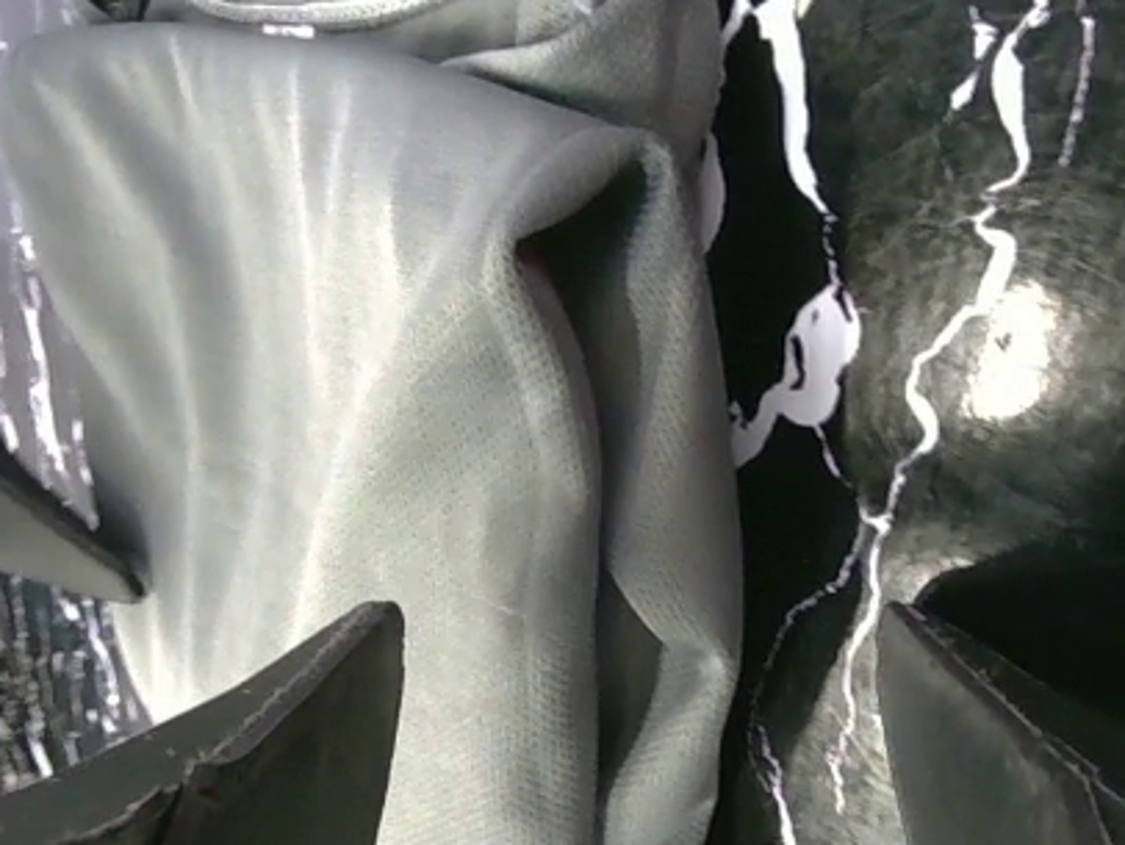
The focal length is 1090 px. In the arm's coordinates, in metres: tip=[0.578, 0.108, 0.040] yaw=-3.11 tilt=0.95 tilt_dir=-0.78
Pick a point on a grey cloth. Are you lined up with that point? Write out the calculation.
Grey cloth: at (358, 220)
Spot straight below the gripper: (662, 615)
Error right in the image ≈ -0.056 m
Error up in the image ≈ 0.054 m
Image right, in the arm's axes = (cos(yaw), sin(yaw)) = (cos(-3.11), sin(-3.11)) = (-1.000, -0.032)
Image up, in the arm's axes = (-sin(yaw), cos(yaw)) = (0.032, -1.000)
Move = error right × image right + error up × image up = -0.056 × (-1.000, -0.032) + 0.054 × (0.032, -1.000) = (0.058, -0.052) m
Goal = tip + move = (0.578, 0.108) + (0.058, -0.052) = (0.636, 0.056) m
Distance to move = √(0.058² + (-0.052)²) = 0.078 m
Lined up (within 0.02 m)? 0.078 ≥ 0.02, so no
